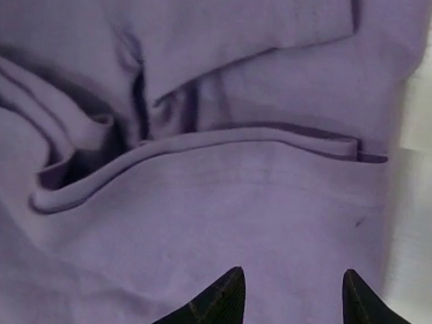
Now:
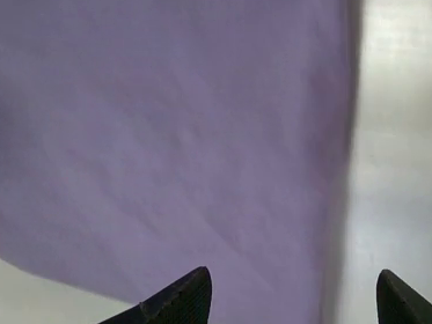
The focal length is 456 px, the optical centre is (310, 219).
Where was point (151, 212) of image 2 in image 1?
out of view
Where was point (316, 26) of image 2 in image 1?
[363, 215]
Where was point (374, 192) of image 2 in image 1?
out of view
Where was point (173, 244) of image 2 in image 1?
out of view
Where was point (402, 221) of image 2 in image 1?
out of view
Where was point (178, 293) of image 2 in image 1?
on the gripper
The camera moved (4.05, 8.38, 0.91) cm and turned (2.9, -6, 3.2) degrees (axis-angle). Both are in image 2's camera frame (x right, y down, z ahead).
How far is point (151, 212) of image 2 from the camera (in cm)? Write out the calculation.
In image 1: out of view, so can't triangulate
Depth by eye ≈ 25.3 cm
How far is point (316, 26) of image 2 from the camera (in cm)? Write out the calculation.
In image 1: (363, 215)
Lens distortion: small
Without the rotation = (363, 215) rotated by (-2.9, 6, -3.2) degrees = (413, 234)
Shift in y = 234 − 26 = 208 px
Pixels from centre = 234 − 219 = 15 px
Depth = (focal length × move down − pixels from centre × move ahead) / shift = (456 × 8.38 − 15 × 0.91) / 208 = (3821.28 − 13.65) / 208 = 3807.63 / 208 = 18.3 cm
